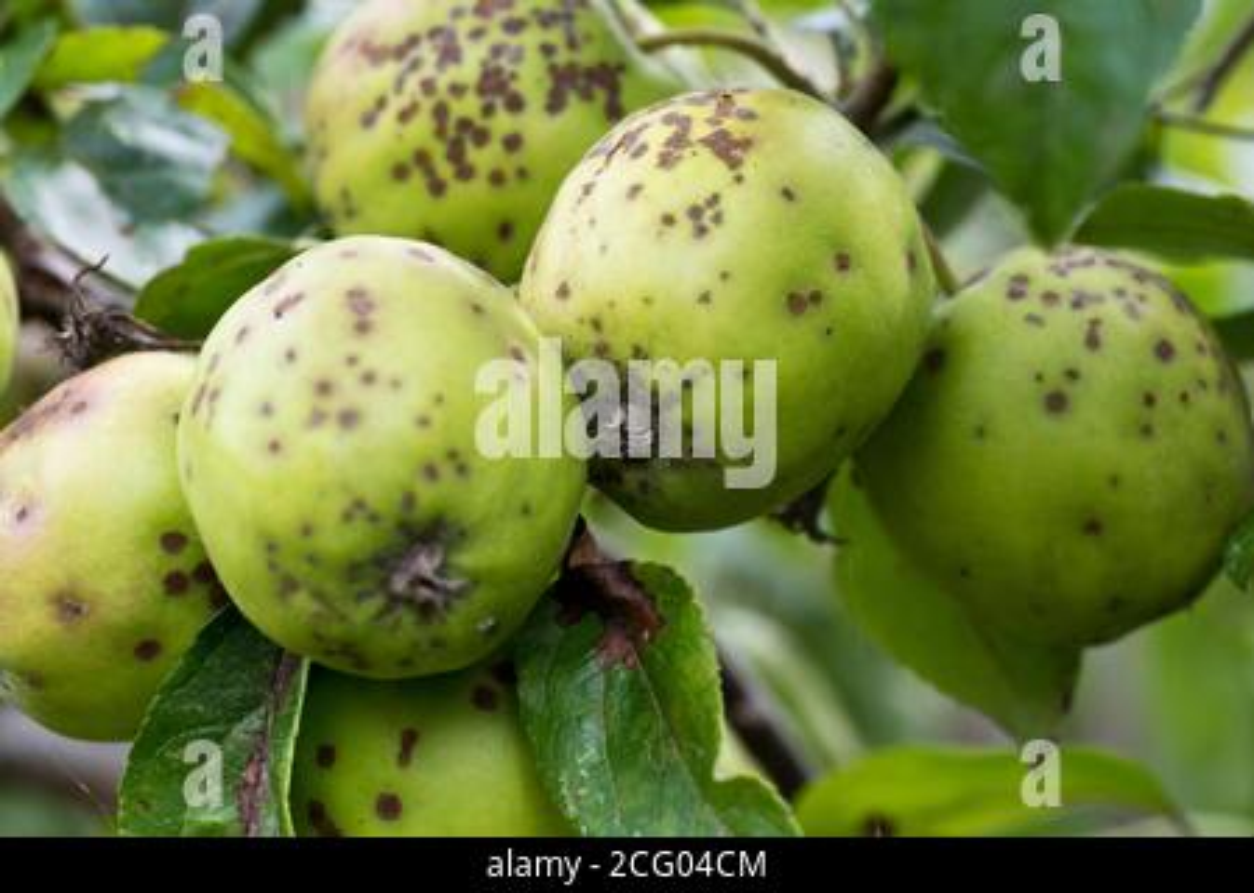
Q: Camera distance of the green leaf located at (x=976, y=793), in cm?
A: 60.9 centimetres
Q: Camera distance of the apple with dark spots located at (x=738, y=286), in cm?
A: 44.4 centimetres
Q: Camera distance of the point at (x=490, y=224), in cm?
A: 51.8 centimetres
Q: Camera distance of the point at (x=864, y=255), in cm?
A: 45.3 centimetres
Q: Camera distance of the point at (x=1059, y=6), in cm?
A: 43.0 centimetres
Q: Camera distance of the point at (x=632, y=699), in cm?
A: 45.9 centimetres
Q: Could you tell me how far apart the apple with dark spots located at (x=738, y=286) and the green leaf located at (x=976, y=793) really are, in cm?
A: 19.3 centimetres
